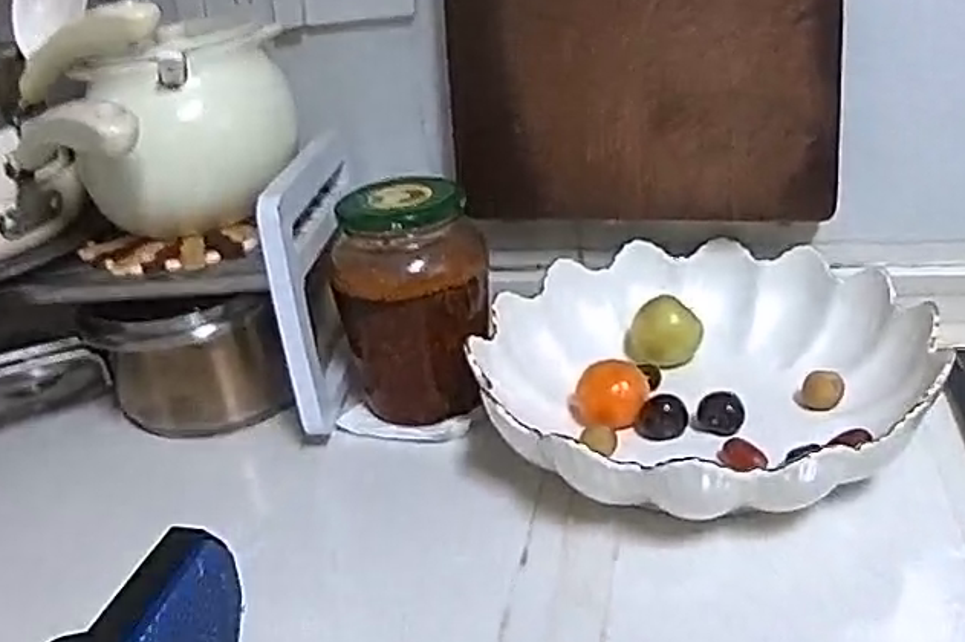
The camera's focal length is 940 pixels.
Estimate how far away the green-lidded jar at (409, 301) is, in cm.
58.5
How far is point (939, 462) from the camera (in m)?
0.53
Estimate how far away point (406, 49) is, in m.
0.66
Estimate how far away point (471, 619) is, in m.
0.43
